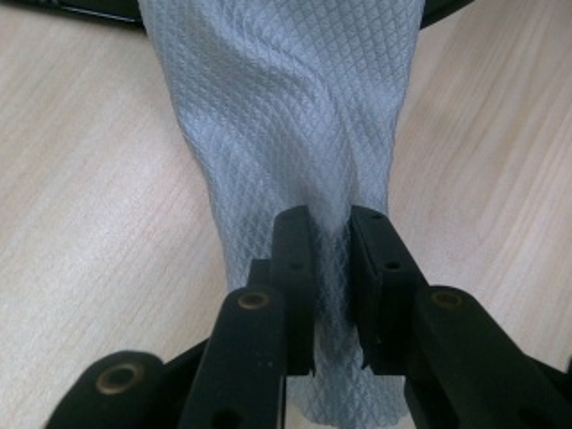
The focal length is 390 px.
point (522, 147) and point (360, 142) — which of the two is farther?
point (522, 147)

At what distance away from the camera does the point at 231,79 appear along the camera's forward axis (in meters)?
0.093

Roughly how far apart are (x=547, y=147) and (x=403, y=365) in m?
0.117

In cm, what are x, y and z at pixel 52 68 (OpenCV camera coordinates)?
(-7.0, -4.4, 11.7)

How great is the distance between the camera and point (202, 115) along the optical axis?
0.098 metres

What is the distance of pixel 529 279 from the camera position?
0.446 feet

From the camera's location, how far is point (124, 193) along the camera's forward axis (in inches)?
4.55

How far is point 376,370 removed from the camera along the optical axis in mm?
76

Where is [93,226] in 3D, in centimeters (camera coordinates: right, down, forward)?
(-5.6, 0.3, 11.3)

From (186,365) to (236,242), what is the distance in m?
0.042

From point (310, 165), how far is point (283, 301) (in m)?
0.038

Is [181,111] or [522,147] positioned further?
[522,147]

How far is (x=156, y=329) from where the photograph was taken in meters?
0.112

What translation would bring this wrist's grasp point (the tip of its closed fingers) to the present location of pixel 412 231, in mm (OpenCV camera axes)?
(31, -2, 17)

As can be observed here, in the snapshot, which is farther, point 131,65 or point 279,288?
point 131,65

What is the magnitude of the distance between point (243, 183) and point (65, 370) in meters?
0.072

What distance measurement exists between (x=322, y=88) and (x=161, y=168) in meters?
0.055

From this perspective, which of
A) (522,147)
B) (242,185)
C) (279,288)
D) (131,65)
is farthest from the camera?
(522,147)

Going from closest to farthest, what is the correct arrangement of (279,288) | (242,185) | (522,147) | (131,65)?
(279,288) → (242,185) → (131,65) → (522,147)

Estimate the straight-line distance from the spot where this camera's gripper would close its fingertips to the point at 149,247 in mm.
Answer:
52

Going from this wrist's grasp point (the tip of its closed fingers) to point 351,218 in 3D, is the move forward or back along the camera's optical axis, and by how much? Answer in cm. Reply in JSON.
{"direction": "back", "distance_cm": 2.2}

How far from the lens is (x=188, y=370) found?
0.211ft

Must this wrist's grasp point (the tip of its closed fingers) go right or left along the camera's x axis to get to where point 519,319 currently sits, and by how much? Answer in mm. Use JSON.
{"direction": "right", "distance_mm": 70}

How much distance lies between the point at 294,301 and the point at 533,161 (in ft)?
0.398

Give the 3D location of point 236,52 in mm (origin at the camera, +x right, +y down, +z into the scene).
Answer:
(-11, -37, 89)

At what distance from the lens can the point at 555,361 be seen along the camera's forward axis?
13.4 cm

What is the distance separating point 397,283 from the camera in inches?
2.70
